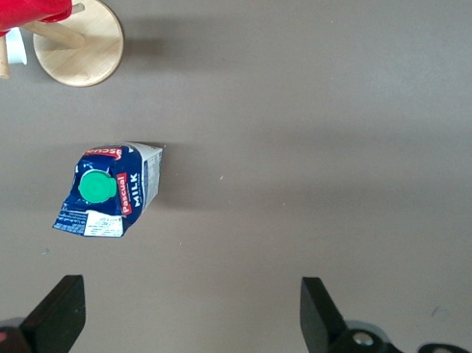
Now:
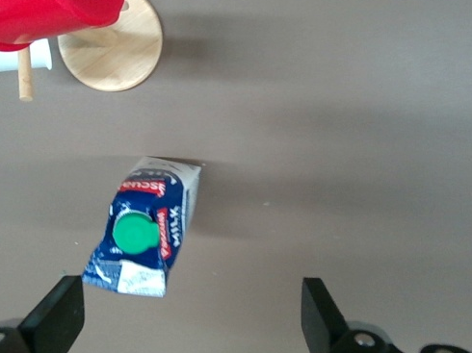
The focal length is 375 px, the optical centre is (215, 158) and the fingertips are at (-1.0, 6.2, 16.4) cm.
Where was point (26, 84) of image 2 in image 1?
[3, 65]
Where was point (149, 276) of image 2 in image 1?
[110, 221]
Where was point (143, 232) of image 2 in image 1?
[103, 185]
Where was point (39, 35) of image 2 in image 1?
[11, 23]
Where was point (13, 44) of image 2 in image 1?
out of view
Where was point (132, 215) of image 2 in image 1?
[94, 173]
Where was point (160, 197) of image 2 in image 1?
[117, 160]
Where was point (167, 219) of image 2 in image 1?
[127, 183]
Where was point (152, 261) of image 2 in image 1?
[112, 209]
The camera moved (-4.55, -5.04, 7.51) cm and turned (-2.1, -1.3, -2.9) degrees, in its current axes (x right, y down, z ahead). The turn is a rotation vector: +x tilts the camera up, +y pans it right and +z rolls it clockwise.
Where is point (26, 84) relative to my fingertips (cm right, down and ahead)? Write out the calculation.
Match in image 1: (3, 65)
Lens distortion: small
Corrected for the turn = (3, 65) rotated by (2.1, 1.3, 2.9) degrees = (17, 41)
Parallax in y = 41 − 84 = -43 px
Pixels from centre = 41 − 158 = -117 px
Depth = (focal length × move down − pixels from centre × move ahead) ÷ parallax = (375 × (-5.04) − (-117) × 7.51) ÷ (-43) = (-1890 − (-878.67)) ÷ (-43) = -1011.33 ÷ (-43) = 23.5 cm
Right of the camera ≈ -12.0 cm
Down from the camera ≈ -4.7 cm
Offset = (right, down, depth) − fingertips = (-12.0, -4.7, 23.5) − (-1.0, 6.2, 16.4) = (-11.0, -10.9, 7.1) cm
Would closing now pinch that exact spot? no
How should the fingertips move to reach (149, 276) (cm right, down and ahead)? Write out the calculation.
Match in image 1: (110, 221)
Lens distortion: small
Corrected for the turn = (110, 221) rotated by (2.1, 1.3, 2.9) degrees = (117, 202)
Parallax in y = 202 − 276 = -74 px
Pixels from centre = 202 − 158 = 44 px
Depth = (focal length × move down − pixels from centre × move ahead) ÷ parallax = (375 × (-5.04) − 44 × 7.51) ÷ (-74) = (-1890 − 330.44) ÷ (-74) = -2220.44 ÷ (-74) = 30.0 cm
Right of the camera = (x − centre x) × depth ÷ focal length = (149 − 215) × 30.0 ÷ 375 = -5.3 cm
Down from the camera = (y − centre y) × depth ÷ focal length = (276 − 158) × 30.0 ÷ 375 = 9.4 cm
Offset = (right, down, depth) − fingertips = (-5.3, 9.4, 30.0) − (-1.0, 6.2, 16.4) = (-4.3, 3.2, 13.6) cm
Would closing now pinch that exact spot? no
